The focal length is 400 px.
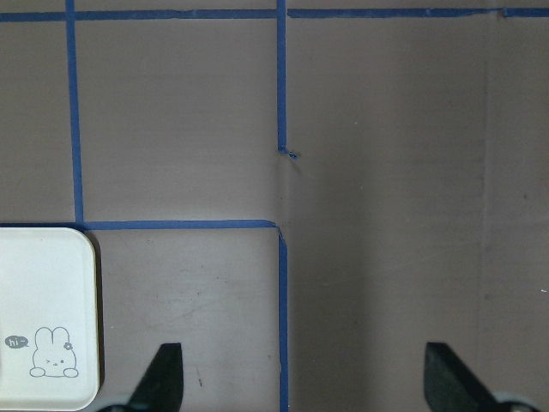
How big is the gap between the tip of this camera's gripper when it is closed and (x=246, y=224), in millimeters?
318

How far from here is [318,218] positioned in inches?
18.58

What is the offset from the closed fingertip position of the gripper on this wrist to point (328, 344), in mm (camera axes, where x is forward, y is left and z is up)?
(324, -50, -109)

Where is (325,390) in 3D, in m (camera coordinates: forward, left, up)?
(0.489, -0.060, -0.224)

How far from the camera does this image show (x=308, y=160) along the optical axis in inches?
18.37

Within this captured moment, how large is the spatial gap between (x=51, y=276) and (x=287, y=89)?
1.173 ft

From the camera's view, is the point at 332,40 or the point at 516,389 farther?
the point at 516,389

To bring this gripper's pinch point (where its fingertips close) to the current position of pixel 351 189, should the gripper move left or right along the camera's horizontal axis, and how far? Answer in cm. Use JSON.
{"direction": "right", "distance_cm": 7.6}

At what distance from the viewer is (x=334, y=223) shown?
473 mm

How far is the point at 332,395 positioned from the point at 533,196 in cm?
34.0

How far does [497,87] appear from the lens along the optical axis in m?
0.461

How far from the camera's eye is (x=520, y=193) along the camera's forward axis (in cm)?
47.1

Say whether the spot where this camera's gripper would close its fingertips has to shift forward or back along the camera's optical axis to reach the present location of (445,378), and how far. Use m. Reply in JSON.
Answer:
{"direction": "back", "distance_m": 0.031}

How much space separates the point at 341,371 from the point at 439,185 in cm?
25.3

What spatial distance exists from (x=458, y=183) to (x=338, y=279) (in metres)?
0.182

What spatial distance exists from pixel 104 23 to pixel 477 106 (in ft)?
1.445

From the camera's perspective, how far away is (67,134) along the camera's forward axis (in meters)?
0.463

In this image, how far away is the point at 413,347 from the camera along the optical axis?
0.485 m

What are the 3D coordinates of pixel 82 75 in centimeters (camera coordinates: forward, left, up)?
(45.8, 22.4, 15.2)

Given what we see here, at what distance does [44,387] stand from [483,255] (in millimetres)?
558

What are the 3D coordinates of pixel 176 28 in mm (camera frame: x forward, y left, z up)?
(454, 115, 204)

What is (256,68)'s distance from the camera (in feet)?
1.503

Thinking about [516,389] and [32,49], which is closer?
[32,49]

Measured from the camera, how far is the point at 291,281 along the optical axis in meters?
0.478
